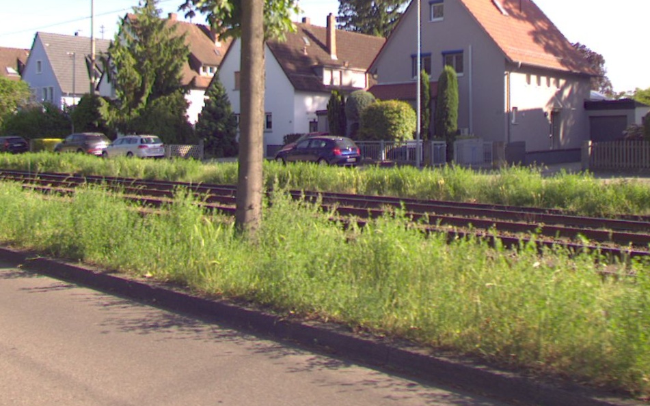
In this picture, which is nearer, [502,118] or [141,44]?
[502,118]

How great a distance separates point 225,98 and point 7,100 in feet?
101

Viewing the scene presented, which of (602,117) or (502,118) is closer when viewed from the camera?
(502,118)

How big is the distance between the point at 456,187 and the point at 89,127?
3785 cm

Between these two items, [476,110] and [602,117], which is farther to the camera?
[602,117]

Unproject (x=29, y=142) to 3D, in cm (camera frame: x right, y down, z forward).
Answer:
(-2427, -491, 5661)

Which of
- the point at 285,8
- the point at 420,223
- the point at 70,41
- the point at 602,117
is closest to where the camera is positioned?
the point at 285,8

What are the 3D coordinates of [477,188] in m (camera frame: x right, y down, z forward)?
(3.31, -0.32, 14.74)

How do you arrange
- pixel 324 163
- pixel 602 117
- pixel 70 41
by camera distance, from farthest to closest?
pixel 70 41 > pixel 602 117 > pixel 324 163

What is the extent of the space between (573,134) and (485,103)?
8178 millimetres

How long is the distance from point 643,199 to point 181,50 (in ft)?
130

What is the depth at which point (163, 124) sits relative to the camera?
42919mm

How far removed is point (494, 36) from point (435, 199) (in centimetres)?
2039

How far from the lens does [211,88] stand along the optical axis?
4753 centimetres

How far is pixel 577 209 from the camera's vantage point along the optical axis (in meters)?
12.5

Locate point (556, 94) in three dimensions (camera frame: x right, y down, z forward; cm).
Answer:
(1265, -574, 3645)

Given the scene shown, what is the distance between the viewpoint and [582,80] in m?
39.0

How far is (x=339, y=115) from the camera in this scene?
33.4 meters

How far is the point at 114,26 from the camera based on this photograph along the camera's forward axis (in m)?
44.4

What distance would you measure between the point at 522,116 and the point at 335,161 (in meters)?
11.9

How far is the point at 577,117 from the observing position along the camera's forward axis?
38664mm

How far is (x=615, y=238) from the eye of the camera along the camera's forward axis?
989cm

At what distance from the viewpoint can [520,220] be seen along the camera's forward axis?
1246 cm
